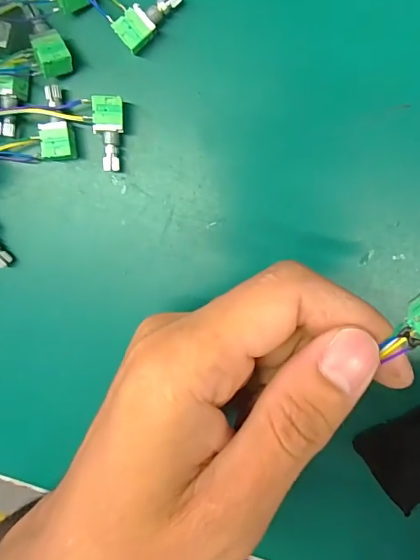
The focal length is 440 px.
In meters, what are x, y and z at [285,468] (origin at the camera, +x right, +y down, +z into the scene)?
(0.021, 0.050, 0.123)

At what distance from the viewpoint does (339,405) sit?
124 mm

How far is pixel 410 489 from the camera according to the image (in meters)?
0.193

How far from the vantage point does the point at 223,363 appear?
12.1 cm

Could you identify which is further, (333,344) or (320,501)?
(320,501)

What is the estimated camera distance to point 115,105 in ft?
0.561

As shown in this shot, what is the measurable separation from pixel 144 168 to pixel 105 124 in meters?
0.023

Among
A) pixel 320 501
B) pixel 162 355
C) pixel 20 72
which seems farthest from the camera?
pixel 320 501

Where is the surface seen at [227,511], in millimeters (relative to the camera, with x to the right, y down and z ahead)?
(5, 61, 122)

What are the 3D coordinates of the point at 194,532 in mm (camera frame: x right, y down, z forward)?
(-4, 67, 122)

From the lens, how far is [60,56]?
168 millimetres

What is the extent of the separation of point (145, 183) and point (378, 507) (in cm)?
17.4

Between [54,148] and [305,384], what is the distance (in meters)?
0.129

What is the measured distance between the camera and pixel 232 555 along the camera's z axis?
125 mm

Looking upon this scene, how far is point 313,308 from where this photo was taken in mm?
127

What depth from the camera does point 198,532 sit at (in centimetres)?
12.2

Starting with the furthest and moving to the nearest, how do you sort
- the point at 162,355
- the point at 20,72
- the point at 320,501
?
the point at 320,501 → the point at 20,72 → the point at 162,355

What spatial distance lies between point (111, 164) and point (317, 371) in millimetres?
114

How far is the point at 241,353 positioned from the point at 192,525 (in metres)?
0.047

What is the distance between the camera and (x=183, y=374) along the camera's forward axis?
119 millimetres

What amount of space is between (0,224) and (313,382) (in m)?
0.147

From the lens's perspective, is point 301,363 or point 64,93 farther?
point 64,93
